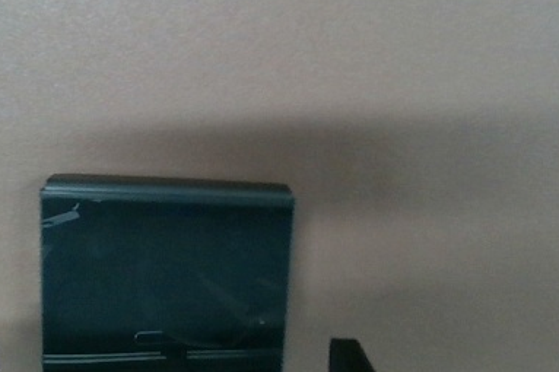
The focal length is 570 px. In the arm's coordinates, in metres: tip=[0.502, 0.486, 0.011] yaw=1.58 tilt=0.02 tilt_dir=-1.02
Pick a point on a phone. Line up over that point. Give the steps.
Phone: pixel (168, 314)
Going straight down, the gripper lands at: (168, 349)
Offset right in the picture ≈ 0.000 m
Offset up in the picture ≈ 0.010 m
Picture right, in the arm's axes = (cos(yaw), sin(yaw)) = (cos(1.58), sin(1.58)) = (-0.009, 1.000)
Picture up, in the arm's axes = (-sin(yaw), cos(yaw)) = (-1.000, -0.009)
Move = offset right · picture right + offset up · picture up = 0.000 · (-0.009, 1.000) + 0.010 · (-1.000, -0.009) = (-0.010, 0.000) m
Target = tip + move = (0.502, 0.486) + (-0.010, 0.000) = (0.492, 0.486) m
Length of the move = √((-0.010)² + 0.000²) = 0.010 m
Lined up to begin with (within 0.02 m)? 0.010 < 0.02, so yes
